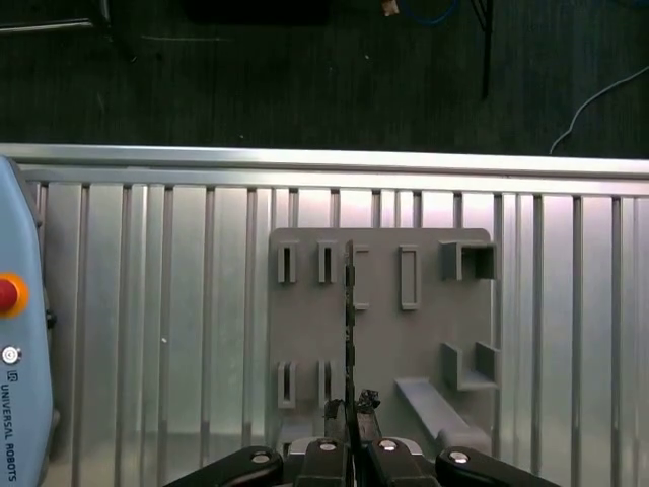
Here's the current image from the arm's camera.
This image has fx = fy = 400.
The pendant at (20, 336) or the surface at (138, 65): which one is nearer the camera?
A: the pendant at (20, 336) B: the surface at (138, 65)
A
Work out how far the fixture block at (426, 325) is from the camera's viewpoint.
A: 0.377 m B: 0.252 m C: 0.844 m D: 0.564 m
A
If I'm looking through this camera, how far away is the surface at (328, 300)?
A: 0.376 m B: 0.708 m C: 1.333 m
A
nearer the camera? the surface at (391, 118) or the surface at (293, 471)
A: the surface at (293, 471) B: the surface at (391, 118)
A
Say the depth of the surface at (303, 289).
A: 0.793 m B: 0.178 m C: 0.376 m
C
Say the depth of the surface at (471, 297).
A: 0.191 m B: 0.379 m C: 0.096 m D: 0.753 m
B
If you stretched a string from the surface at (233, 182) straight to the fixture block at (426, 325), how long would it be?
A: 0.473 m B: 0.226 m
B
